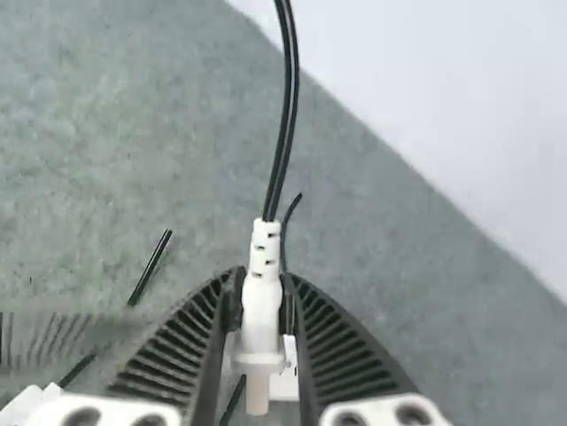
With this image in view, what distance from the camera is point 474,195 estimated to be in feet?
1.359

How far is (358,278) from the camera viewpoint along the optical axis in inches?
14.45

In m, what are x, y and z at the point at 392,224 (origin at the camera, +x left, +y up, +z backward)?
(-0.101, -0.011, -0.402)

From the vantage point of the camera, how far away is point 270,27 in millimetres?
445

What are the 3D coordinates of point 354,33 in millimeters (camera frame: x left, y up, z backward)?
(-61, 173, -385)

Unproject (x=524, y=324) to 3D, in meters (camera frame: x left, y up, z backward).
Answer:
(-0.231, -0.110, -0.398)

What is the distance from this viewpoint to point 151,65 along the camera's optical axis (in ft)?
1.296

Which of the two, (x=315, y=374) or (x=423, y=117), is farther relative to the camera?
(x=423, y=117)

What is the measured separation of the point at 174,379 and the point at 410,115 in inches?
14.80

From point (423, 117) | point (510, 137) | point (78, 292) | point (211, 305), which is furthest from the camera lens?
point (423, 117)

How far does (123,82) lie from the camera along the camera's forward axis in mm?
379

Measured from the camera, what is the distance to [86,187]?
32.8 centimetres

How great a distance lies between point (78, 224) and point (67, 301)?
6.0 centimetres

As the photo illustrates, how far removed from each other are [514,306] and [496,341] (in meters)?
0.046

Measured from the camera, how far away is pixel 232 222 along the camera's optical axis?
353 mm

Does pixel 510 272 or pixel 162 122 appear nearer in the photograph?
pixel 162 122

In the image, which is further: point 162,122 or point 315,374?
point 162,122

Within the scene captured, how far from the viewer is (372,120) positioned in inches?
17.19

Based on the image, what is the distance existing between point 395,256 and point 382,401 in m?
0.323

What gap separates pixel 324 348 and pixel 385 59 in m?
0.348

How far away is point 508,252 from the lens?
42.9cm

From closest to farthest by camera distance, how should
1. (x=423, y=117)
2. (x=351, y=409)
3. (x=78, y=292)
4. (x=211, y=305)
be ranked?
(x=351, y=409) → (x=211, y=305) → (x=78, y=292) → (x=423, y=117)

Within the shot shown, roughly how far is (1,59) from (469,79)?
0.410m
